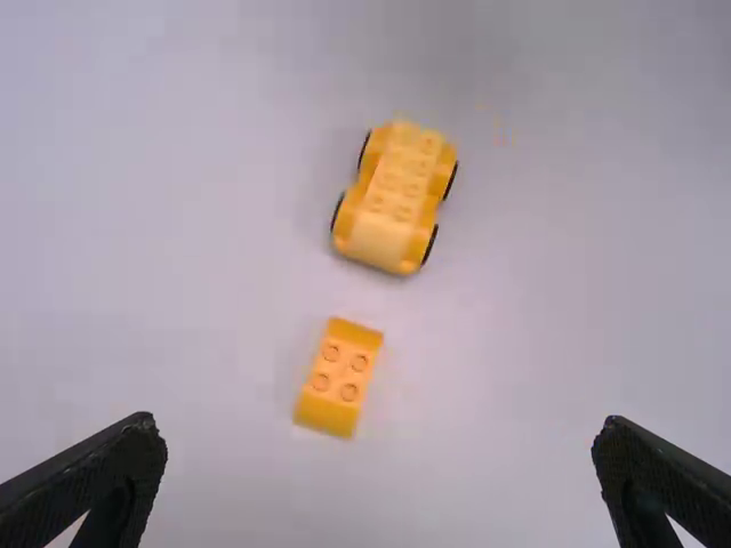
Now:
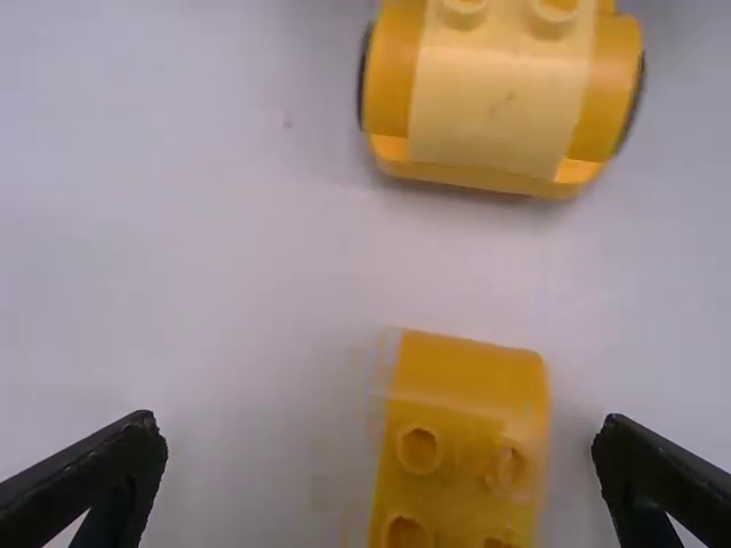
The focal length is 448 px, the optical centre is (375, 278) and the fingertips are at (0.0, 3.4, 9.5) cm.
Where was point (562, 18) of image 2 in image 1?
[407, 217]
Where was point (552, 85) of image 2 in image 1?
[399, 235]
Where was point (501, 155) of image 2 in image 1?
[380, 254]
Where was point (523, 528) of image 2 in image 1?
[363, 381]
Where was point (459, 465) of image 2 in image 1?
[344, 359]
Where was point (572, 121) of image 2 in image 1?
[405, 247]
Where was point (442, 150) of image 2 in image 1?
[360, 248]
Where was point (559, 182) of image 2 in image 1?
[400, 268]
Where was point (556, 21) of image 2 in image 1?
[405, 217]
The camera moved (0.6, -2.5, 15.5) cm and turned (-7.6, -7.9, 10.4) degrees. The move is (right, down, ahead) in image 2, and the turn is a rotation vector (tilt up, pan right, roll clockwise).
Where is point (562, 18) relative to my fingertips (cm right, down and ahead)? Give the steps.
Same point in image 1: (407, 217)
Lens distortion: small
Corrected for the turn = (407, 217) rotated by (7.6, 7.9, -10.4) degrees = (454, 143)
Parallax in y = 143 − 18 = 125 px
Pixels from centre = 143 − 278 = -135 px
Depth = (focal length × move down − pixels from centre × move ahead) / parallax = (448 × (-2.5) − (-135) × 15.5) / 125 = (-1120 − (-2092.5)) / 125 = 972.5 / 125 = 7.8 cm
Right of the camera = (x − centre x) × depth / focal length = (562 − 375) × 7.8 / 448 = 3.3 cm
Down from the camera = (y − centre y) × depth / focal length = (18 − 278) × 7.8 / 448 = -4.5 cm
Offset = (right, down, depth) − fingertips = (3.3, -4.5, 7.8) − (0.0, 3.4, 9.5) = (3.3, -7.9, -1.7) cm
Between the fingers? no
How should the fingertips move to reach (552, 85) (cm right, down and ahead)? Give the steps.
Same point in image 1: (399, 235)
Lens distortion: small
Corrected for the turn = (399, 235) rotated by (7.6, 7.9, -10.4) degrees = (449, 163)
Parallax in x = 449 − 552 = -103 px
Pixels from centre = 449 − 375 = 74 px
Depth = (focal length × move right − pixels from centre × move ahead) / parallax = (448 × 0.6 − 74 × 15.5) / (-103) = (268.8 − 1147) / (-103) = -878.2 / (-103) = 8.5 cm
Right of the camera = (x − centre x) × depth / focal length = (552 − 375) × 8.5 / 448 = 3.4 cm
Down from the camera = (y − centre y) × depth / focal length = (85 − 278) × 8.5 / 448 = -3.7 cm
Offset = (right, down, depth) − fingertips = (3.4, -3.7, 8.5) − (0.0, 3.4, 9.5) = (3.4, -7.1, -1.0) cm
Between the fingers? no
